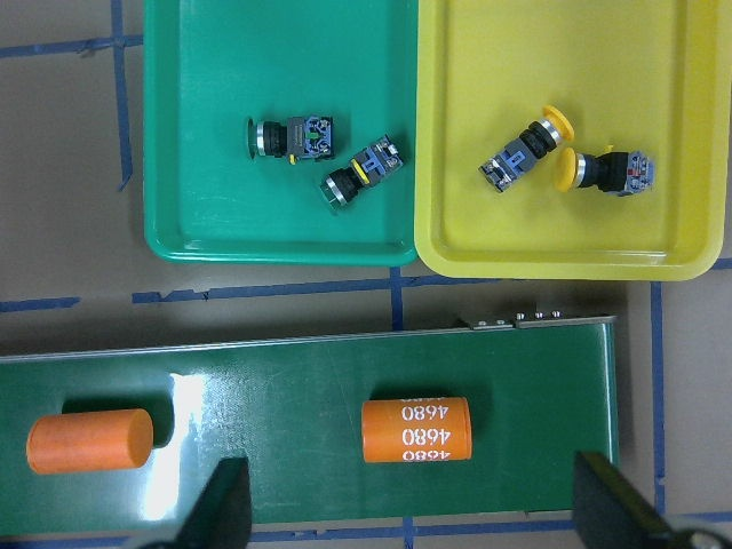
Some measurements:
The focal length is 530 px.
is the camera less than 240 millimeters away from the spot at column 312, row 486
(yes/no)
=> no
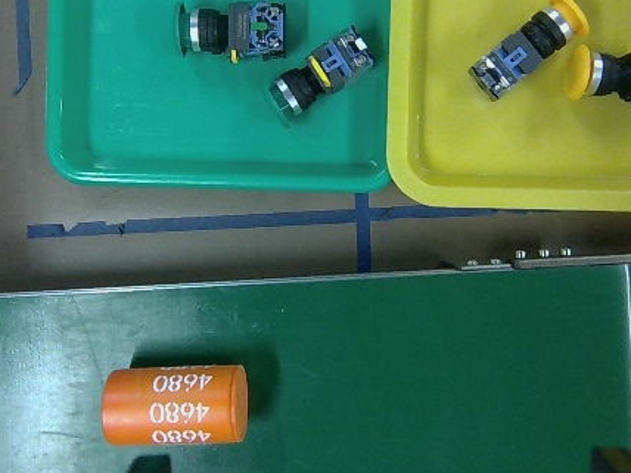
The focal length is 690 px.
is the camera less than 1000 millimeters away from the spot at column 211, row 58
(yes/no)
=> yes
